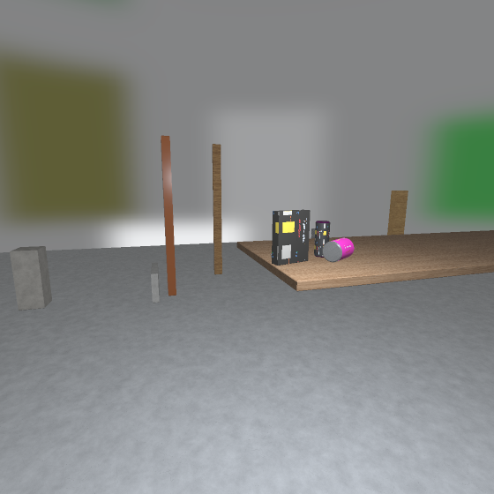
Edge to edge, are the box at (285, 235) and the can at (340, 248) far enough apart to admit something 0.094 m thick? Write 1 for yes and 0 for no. 0
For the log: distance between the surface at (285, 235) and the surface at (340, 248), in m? 0.195 m.
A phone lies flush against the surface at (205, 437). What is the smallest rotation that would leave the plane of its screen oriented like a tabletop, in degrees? 0 degrees.
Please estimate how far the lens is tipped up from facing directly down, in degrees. 79 degrees.
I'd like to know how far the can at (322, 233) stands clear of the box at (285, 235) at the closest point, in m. 0.072 m.
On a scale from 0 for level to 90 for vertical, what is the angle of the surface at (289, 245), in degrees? 90 degrees.
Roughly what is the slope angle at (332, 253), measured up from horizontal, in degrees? 90 degrees.
